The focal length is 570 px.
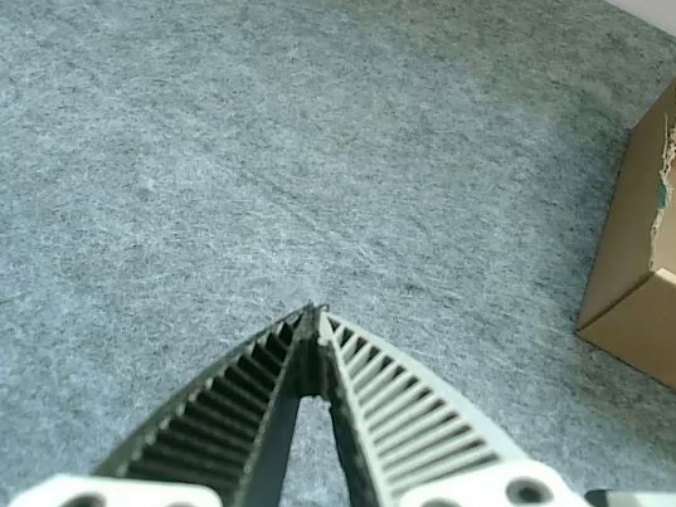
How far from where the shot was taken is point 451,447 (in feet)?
0.288

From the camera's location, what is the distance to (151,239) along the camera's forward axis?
222mm

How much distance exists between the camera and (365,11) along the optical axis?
33.0cm

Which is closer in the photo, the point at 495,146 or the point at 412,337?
the point at 412,337

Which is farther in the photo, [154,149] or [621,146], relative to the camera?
[621,146]

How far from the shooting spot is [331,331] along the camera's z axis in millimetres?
124

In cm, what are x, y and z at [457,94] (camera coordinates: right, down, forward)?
(6.5, -8.6, 30.3)

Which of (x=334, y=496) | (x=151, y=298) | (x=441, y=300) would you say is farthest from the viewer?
(x=441, y=300)

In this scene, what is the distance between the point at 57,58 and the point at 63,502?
0.813 ft

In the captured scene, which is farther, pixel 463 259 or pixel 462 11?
pixel 462 11

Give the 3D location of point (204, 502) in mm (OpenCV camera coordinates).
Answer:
(-17, 31, 74)

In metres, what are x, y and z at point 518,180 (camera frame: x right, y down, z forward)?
(0.088, -0.036, 0.276)

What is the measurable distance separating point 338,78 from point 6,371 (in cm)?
19.8

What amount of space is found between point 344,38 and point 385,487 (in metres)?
0.276

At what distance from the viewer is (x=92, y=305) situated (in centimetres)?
20.4

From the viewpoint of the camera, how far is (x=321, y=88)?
0.287m

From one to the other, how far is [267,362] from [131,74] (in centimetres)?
20.6

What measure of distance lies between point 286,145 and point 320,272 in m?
0.069

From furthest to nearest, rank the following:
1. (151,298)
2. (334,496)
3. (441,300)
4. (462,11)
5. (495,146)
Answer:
(462,11) > (495,146) > (441,300) > (151,298) > (334,496)

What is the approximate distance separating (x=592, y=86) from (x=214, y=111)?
0.720 ft

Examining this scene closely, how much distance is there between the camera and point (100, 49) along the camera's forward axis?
274 mm

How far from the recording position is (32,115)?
0.806ft

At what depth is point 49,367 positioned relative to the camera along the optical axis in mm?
190
